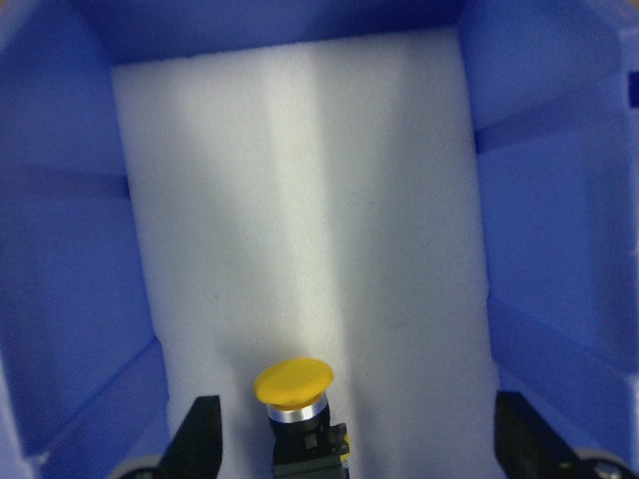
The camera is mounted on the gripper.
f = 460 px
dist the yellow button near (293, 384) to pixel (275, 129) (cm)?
About 12.3 centimeters

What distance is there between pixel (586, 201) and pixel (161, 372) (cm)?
About 19.9 centimeters

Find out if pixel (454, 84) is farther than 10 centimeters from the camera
Yes

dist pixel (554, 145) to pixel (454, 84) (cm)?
About 7.8 centimeters

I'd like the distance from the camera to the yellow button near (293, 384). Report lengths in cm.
About 21.6 centimeters

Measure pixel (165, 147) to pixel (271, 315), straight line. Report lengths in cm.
About 9.8 centimeters

